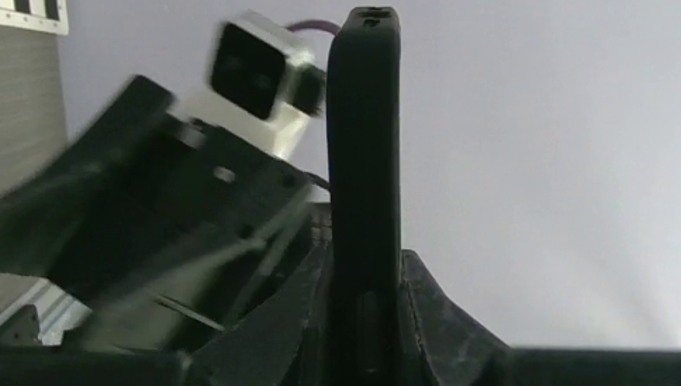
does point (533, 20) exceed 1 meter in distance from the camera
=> No
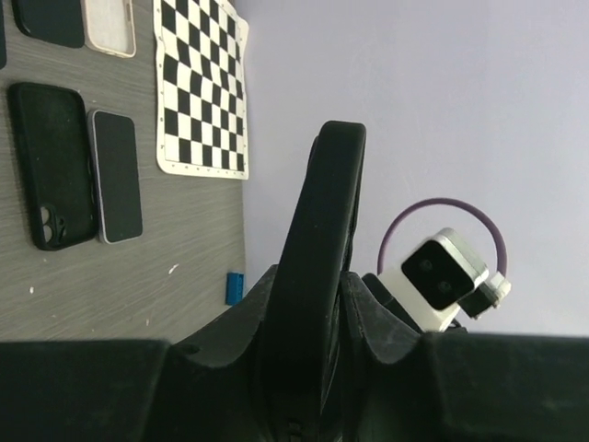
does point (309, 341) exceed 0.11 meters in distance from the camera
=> No
